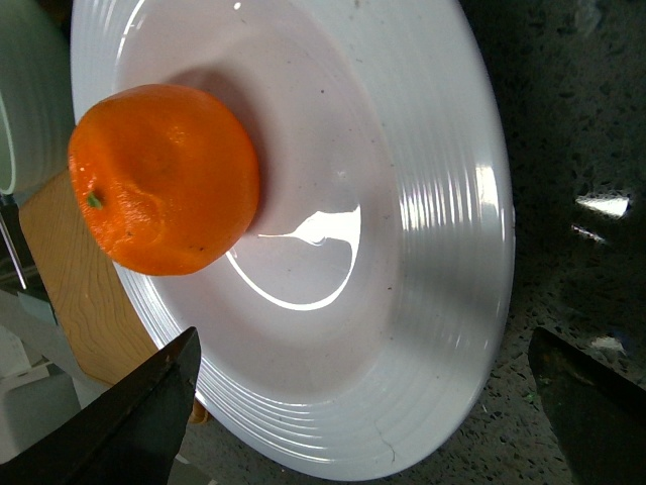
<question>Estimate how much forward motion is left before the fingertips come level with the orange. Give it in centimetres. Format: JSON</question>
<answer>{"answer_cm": 5.1}</answer>
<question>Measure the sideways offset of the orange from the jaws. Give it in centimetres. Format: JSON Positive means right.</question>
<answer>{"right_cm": -6.2}</answer>
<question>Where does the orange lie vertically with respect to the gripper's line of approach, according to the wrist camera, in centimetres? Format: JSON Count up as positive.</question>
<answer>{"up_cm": 2.2}</answer>
